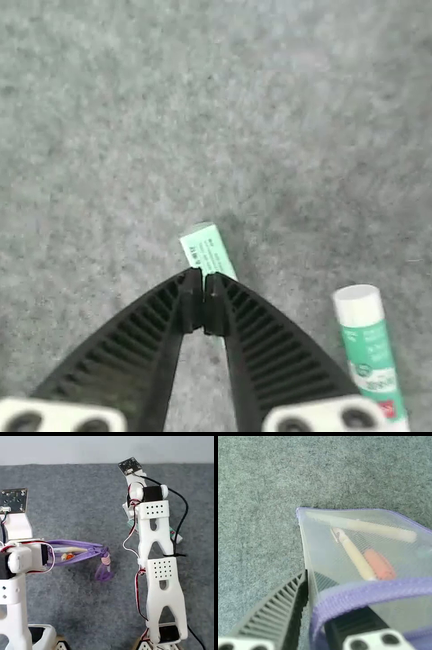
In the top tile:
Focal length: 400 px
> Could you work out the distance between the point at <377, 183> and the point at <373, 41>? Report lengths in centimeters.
~6.4 cm
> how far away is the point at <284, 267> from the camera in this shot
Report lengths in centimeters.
That's 18.6 cm.
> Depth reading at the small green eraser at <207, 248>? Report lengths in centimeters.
The camera is 16.3 cm from the small green eraser at <207, 248>.
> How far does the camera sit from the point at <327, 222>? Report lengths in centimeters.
Approximately 18.5 cm.
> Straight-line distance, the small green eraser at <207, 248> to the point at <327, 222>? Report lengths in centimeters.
Around 6.0 cm.
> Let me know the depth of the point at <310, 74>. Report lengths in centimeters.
The point at <310, 74> sits about 18.0 cm away.
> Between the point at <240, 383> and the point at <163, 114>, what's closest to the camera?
The point at <240, 383>, I think.
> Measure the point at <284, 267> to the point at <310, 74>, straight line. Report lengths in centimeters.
Best guess: 8.8 cm.
